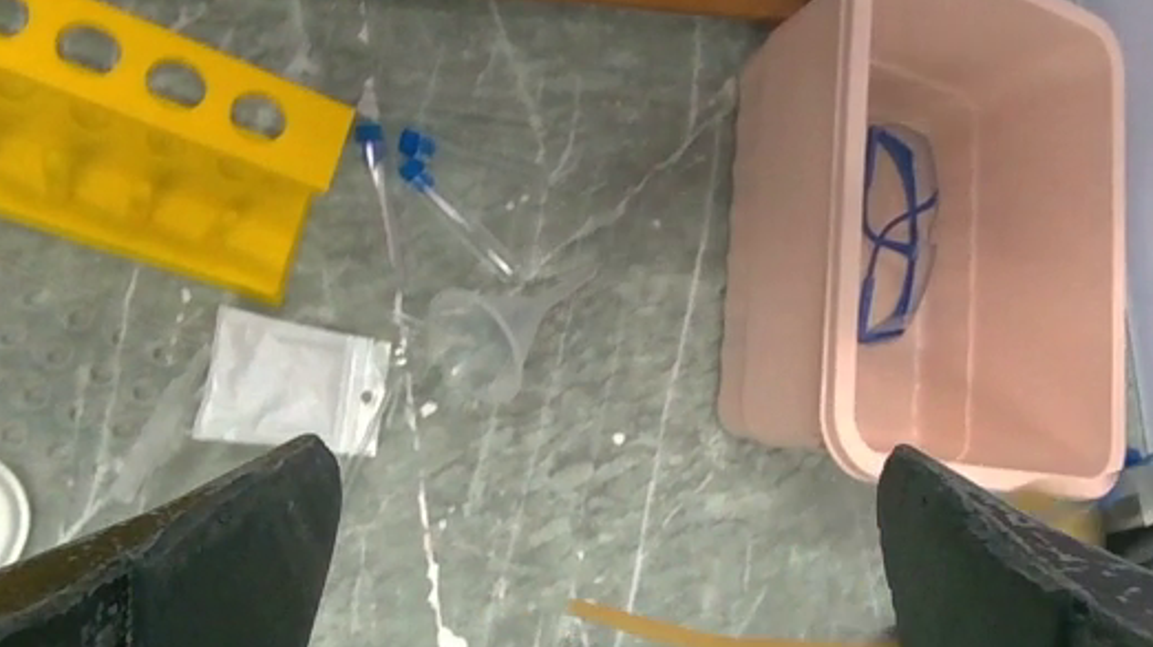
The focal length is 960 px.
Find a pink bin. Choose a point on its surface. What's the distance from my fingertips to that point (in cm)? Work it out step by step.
Where the fingertips would meet: pixel (605, 451), depth: about 14.9 cm
Pink bin: pixel (771, 244), depth: about 53.4 cm
Ahead = object depth - fingertip depth = 53.4 - 14.9 = 38.5 cm
Right of the fingertips: about 7.7 cm
Down from the fingertips: about -7.1 cm
Straight-line distance = sqrt(ahead^2 + right^2 + down^2) = sqrt(38.5^2 + 7.7^2 + (-7.1)^2) = 39.9 cm
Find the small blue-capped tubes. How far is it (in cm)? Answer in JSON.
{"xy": [414, 168], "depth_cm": 50.0}
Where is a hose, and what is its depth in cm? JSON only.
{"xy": [738, 643], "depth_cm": 57.0}
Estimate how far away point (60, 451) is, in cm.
41.8
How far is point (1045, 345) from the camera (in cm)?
58.9
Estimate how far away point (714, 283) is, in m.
0.594
